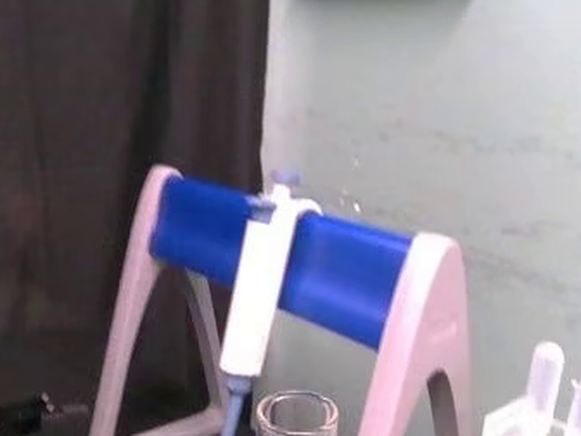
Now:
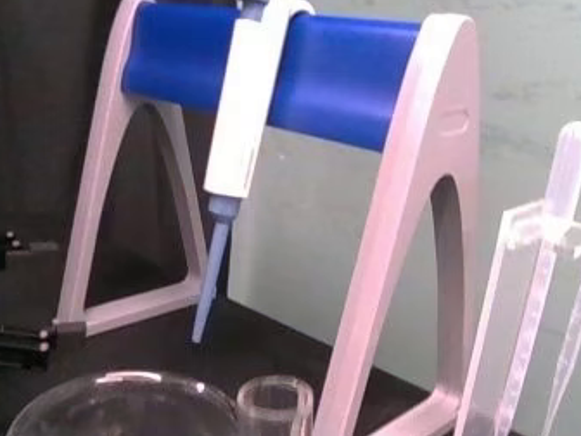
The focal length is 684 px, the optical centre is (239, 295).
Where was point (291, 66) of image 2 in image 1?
[299, 260]
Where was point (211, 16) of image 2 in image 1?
[229, 201]
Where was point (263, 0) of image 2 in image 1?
[272, 207]
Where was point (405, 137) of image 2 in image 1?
[398, 343]
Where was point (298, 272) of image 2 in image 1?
[321, 380]
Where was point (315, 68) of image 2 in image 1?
[320, 265]
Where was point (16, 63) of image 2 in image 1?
[57, 194]
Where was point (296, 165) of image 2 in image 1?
hidden
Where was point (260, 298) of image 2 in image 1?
hidden
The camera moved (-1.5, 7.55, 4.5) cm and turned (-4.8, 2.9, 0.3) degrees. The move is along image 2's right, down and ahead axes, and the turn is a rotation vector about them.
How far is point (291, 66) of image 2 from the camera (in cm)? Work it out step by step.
Match in image 1: (299, 260)
Lens distortion: small
With the camera's turn undone = (299, 260) rotated by (4.8, -2.9, -0.3) degrees = (264, 202)
Parallax in y = 202 - 66 = 136 px
Pixels from centre = 202 - 295 = -93 px
Depth = (focal length · move down - pixels from centre · move ahead) / parallax = (684 · 7.55 - (-93) · 4.5) / 136 = (5164.2 - (-418.5)) / 136 = 5582.7 / 136 = 41.0 cm
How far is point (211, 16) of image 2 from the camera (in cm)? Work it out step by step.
Match in image 1: (229, 201)
Lens distortion: small
With the camera's turn undone = (229, 201) rotated by (4.8, -2.9, -0.3) degrees = (193, 142)
Parallax in y = 142 - 16 = 126 px
Pixels from centre = 142 - 295 = -153 px
Depth = (focal length · move down - pixels from centre · move ahead) / parallax = (684 · 7.55 - (-153) · 4.5) / 126 = (5164.2 - (-688.5)) / 126 = 5852.7 / 126 = 46.4 cm
